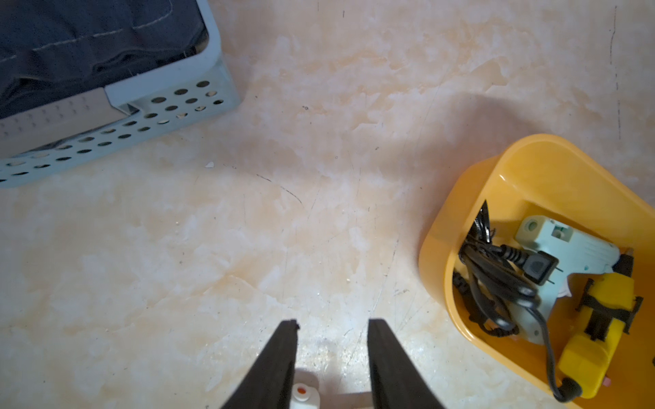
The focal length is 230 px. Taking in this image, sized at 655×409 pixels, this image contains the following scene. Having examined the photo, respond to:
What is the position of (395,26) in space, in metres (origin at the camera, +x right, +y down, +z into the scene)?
(0.065, -0.164, 0.230)

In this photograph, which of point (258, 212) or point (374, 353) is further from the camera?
point (258, 212)

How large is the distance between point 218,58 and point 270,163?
9.3 centimetres

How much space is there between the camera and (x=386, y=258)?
0.735ft

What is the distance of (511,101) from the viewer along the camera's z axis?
0.245 meters

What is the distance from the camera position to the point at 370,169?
0.733ft

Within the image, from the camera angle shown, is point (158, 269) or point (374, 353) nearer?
point (374, 353)

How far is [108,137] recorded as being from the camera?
0.544 ft

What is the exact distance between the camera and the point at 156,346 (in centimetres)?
19.6

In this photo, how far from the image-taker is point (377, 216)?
0.733 feet

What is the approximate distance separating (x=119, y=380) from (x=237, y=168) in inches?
7.60

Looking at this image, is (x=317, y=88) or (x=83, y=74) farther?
(x=317, y=88)

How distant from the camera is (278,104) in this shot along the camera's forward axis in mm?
213

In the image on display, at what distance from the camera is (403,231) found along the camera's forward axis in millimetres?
227

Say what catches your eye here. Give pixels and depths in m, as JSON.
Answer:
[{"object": "yellow storage box", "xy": [549, 177], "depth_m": 0.217}, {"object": "yellow glue gun", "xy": [602, 308], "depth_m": 0.204}, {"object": "pale blue perforated basket", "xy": [142, 117], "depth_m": 0.159}, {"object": "pale blue glue gun", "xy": [574, 244], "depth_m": 0.221}]

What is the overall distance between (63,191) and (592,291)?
0.479 m

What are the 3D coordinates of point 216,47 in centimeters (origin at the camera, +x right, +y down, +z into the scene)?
(-6.3, -8.0, 12.6)

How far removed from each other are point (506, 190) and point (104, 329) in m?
0.391
